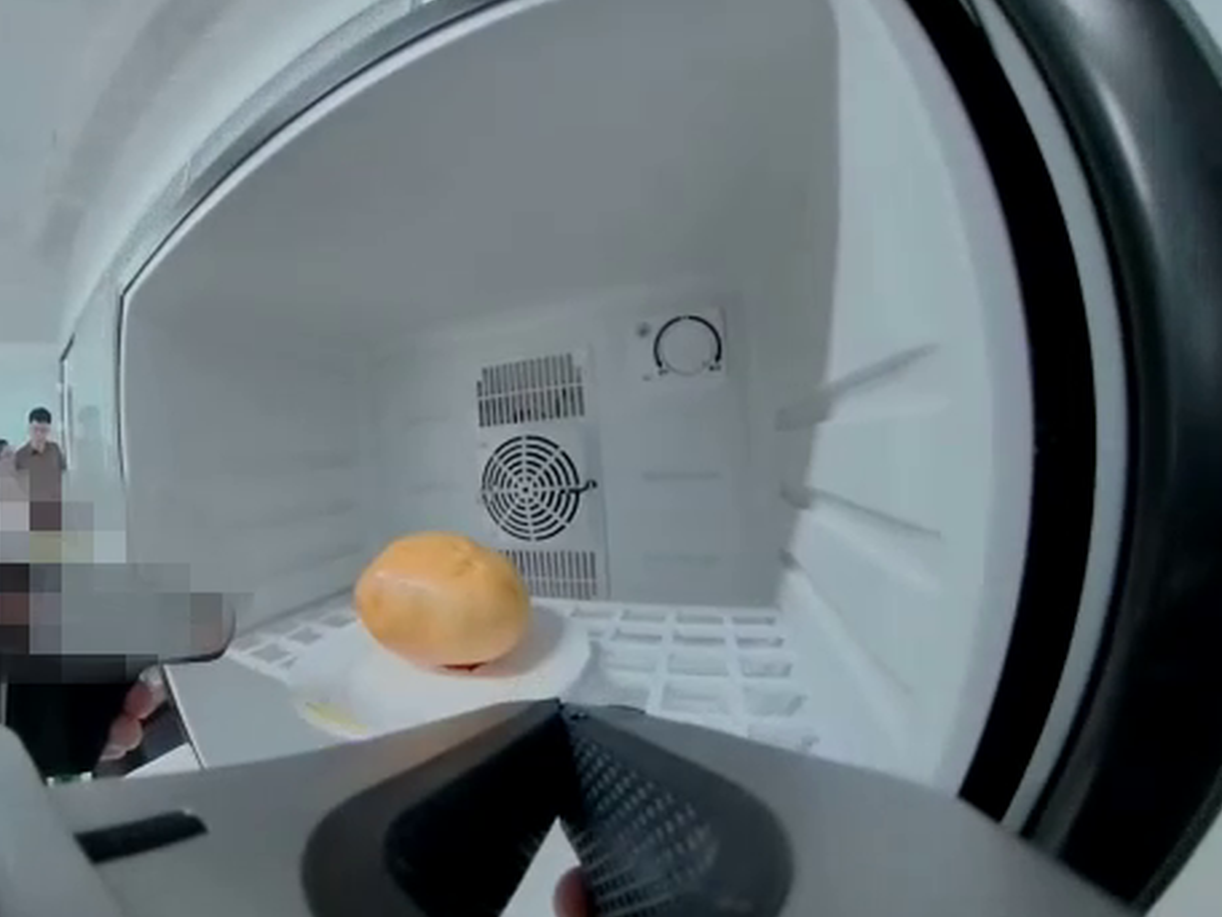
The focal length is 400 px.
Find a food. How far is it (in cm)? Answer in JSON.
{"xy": [443, 601], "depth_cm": 16.9}
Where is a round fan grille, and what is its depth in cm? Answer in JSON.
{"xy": [534, 489], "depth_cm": 29.8}
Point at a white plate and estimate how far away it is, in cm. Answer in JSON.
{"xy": [349, 682], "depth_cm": 18.3}
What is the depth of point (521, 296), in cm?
27.4
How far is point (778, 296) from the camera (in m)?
0.18
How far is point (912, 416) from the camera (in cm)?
7.7
